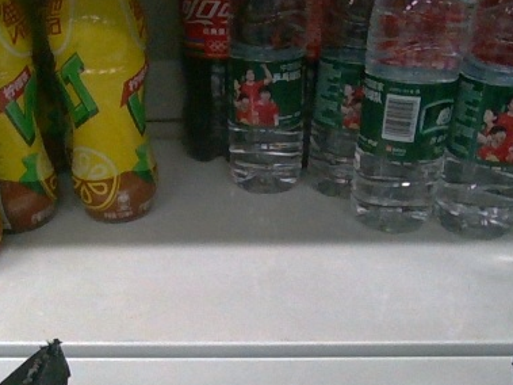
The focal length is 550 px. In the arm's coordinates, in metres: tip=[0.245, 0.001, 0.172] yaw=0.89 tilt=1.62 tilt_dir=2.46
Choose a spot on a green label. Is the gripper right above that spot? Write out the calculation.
Green label: pixel (405, 117)
Spot straight below the gripper: below the image
Error right in the image ≈ 0.107 m
Error up in the image ≈ 0.289 m
Image right, in the arm's axes = (cos(yaw), sin(yaw)) = (cos(0.89), sin(0.89)) = (0.629, 0.777)
Image up, in the arm's axes = (-sin(yaw), cos(yaw)) = (-0.777, 0.629)
Move = error right × image right + error up × image up = 0.107 × (0.629, 0.777) + 0.289 × (-0.777, 0.629) = (-0.157, 0.265) m
New position = tip + move = (0.245, 0.001) + (-0.157, 0.265) = (0.088, 0.266) m
Distance to move = √((-0.157)² + 0.265²) = 0.308 m
Lined up (within 0.02 m)? 0.308 ≥ 0.02, so no
